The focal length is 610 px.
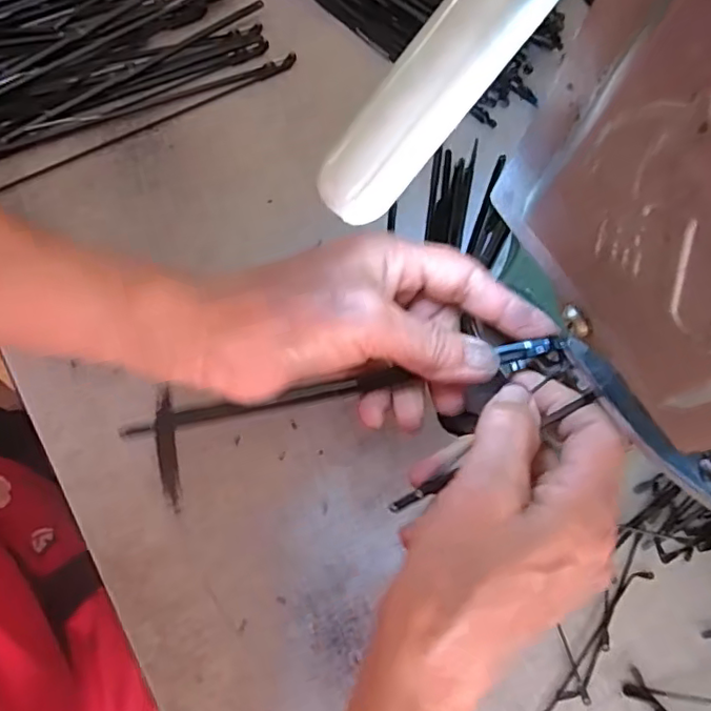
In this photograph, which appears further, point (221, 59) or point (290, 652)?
point (221, 59)

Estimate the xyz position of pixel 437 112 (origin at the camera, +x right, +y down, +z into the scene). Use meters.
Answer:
(0.021, -0.062, 0.151)

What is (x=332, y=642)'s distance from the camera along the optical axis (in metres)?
0.286

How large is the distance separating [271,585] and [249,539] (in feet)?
0.075

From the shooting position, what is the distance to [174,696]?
0.278 m

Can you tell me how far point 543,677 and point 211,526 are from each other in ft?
0.541

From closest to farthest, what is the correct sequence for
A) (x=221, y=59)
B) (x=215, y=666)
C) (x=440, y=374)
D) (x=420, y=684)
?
(x=420, y=684)
(x=440, y=374)
(x=215, y=666)
(x=221, y=59)

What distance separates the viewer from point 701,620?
0.296 m

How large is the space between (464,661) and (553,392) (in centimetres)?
10.6

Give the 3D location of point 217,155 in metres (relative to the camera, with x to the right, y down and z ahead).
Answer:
(-0.079, -0.115, 0.345)

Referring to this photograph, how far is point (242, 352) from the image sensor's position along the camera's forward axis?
0.739 ft

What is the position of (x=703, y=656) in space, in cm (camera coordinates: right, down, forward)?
(15.8, 13.6, 29.1)

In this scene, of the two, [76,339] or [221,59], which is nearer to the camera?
[76,339]

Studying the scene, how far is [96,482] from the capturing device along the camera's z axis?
0.978 ft

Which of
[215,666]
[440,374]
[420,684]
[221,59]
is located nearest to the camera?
[420,684]

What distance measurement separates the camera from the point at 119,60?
1.151 feet

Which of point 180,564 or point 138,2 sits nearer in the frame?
point 180,564

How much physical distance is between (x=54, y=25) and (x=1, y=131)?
74 millimetres

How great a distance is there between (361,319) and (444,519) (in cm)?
7.4

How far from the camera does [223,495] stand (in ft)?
0.987

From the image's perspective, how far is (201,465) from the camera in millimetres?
302

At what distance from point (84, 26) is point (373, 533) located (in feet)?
1.091

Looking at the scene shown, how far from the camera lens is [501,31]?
0.477 feet
